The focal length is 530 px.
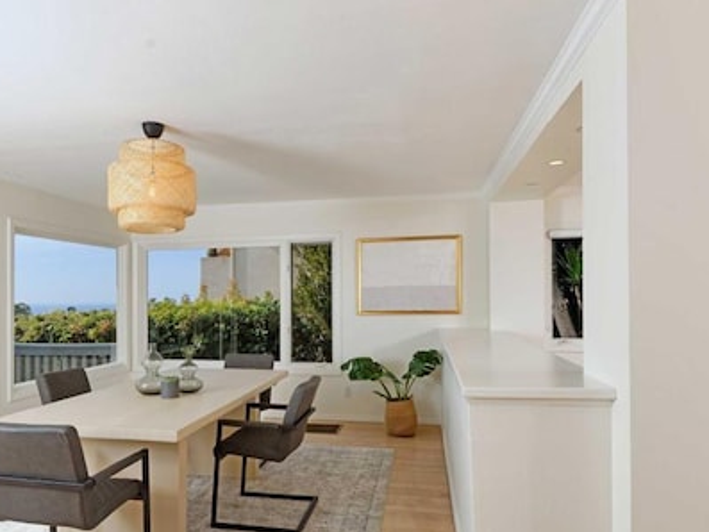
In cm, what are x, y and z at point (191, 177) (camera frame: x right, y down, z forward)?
(-92, -49, 292)

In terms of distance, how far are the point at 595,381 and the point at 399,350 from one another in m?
3.58

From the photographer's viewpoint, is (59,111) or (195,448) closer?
(59,111)

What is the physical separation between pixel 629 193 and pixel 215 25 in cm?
154

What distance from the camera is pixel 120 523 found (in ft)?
8.36

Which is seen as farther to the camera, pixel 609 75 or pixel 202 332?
pixel 202 332

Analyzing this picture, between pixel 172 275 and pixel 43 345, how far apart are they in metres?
1.66

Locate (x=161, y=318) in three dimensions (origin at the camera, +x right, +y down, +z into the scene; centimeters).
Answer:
(-228, 62, 603)

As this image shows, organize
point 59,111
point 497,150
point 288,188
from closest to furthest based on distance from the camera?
point 59,111 → point 497,150 → point 288,188

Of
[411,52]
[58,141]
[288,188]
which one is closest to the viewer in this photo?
[411,52]

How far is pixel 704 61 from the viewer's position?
5.83 feet

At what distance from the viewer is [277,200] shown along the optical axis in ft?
18.4

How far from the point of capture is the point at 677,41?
1.79 meters

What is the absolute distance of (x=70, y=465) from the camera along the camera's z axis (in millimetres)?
1861

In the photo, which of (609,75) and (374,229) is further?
(374,229)

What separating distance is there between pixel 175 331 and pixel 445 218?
10.7 ft

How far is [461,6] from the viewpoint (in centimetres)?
196

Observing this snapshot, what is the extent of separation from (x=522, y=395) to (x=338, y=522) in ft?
5.27

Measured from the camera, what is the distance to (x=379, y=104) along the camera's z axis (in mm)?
2895

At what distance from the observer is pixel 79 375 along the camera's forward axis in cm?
341

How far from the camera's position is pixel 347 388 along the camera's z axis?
5.59m

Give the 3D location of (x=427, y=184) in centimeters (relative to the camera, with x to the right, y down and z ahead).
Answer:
(64, -73, 501)

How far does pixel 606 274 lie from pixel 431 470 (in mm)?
2563
